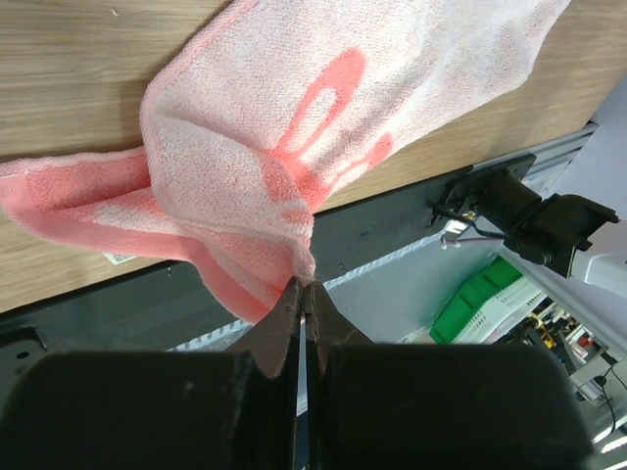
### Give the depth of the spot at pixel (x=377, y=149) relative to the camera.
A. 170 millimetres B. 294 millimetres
B

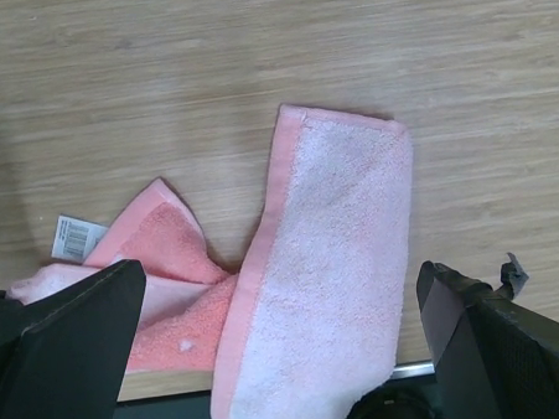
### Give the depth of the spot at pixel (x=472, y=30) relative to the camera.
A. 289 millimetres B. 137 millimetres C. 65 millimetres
A

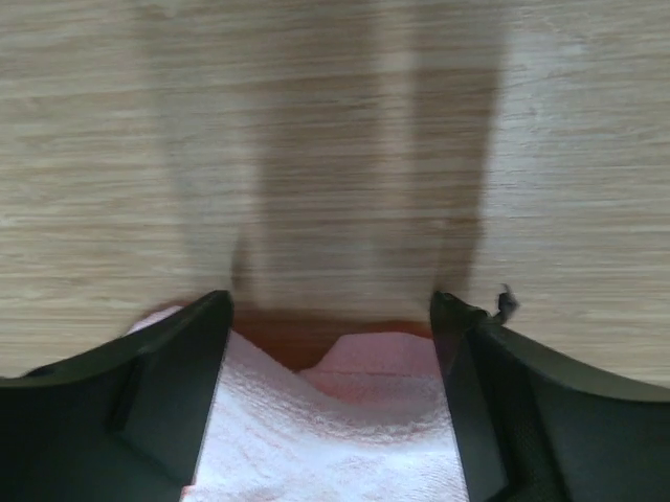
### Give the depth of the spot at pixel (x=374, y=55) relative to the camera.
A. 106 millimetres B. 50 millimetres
A

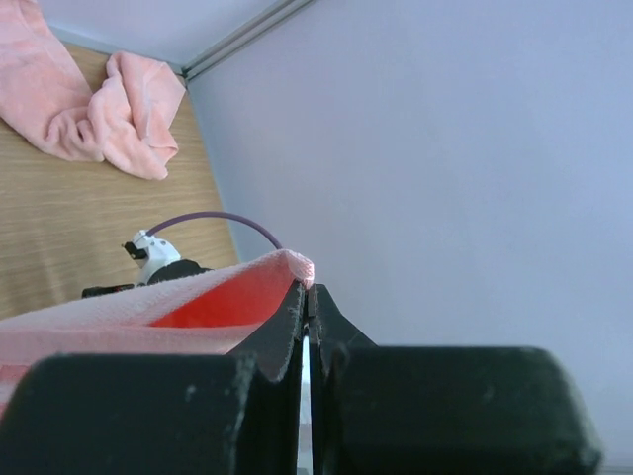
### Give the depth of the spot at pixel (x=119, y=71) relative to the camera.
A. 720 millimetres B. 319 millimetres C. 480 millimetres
A

